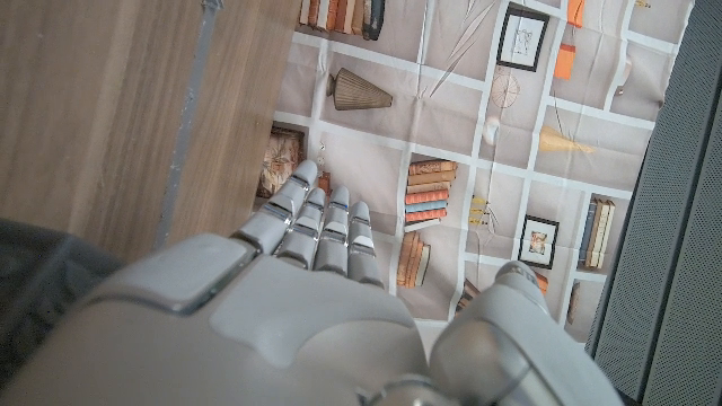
Operator: Please tell me the depth of the bookshelf backdrop located at (x=452, y=169) as seen from the camera. No need to be exact. Write numbers in words.
Robot: Twenty-two inches
Operator: Is point (x=516, y=109) nearer to the camera than point (x=191, y=170), or the other way round?
Robot: Point (x=191, y=170)
Operator: What depth would a depth sensor at the camera report for point (x=90, y=281)? No need to be exact. Write numbers in words.
Robot: Four inches
